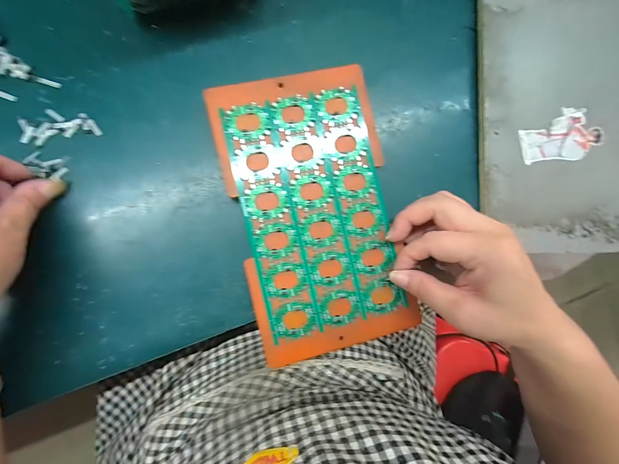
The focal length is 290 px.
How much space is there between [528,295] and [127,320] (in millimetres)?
304

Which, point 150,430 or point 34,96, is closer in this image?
point 34,96

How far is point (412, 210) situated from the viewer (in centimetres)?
22.8

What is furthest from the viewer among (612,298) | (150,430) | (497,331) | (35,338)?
(612,298)

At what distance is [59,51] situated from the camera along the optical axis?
241 mm

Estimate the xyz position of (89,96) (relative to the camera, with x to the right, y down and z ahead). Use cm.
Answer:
(-18.4, -11.3, 24.3)

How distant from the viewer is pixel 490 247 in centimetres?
18.9

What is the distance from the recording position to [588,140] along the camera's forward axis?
11.25 inches

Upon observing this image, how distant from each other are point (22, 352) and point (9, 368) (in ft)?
0.047

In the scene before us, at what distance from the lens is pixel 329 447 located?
0.608 ft

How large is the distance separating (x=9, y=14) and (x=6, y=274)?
214mm

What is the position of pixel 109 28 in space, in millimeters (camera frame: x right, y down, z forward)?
(-169, -172, 245)

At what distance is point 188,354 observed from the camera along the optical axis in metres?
0.315

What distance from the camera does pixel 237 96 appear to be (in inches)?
9.62

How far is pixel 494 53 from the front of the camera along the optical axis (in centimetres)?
27.8

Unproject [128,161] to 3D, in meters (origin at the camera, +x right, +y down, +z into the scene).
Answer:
(-0.156, -0.060, 0.250)

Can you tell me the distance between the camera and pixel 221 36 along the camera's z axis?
10.22 inches

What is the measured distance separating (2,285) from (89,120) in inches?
5.48

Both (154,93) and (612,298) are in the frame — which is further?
(612,298)

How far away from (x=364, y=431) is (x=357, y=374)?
3.82 inches

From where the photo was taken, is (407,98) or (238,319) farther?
(407,98)

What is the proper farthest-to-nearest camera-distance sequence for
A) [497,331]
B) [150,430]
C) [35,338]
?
[150,430]
[35,338]
[497,331]

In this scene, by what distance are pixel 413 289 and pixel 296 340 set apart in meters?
0.104
